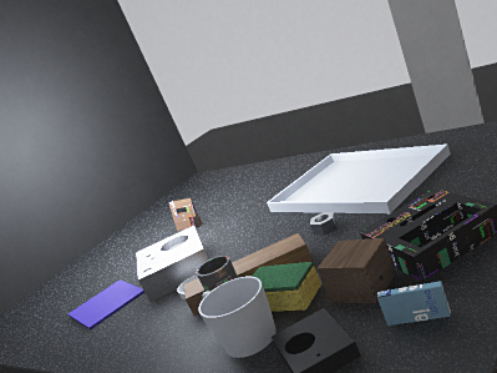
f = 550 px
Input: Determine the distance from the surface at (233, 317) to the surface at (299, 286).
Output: ~10.3cm
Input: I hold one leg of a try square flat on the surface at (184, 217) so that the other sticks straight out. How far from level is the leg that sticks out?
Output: ~14°
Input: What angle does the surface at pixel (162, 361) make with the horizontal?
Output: ~0°
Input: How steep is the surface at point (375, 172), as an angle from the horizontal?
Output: ~0°
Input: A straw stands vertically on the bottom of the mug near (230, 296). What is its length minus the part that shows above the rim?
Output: ~6.4cm
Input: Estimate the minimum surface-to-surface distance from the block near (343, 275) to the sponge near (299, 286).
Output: ~2.9cm
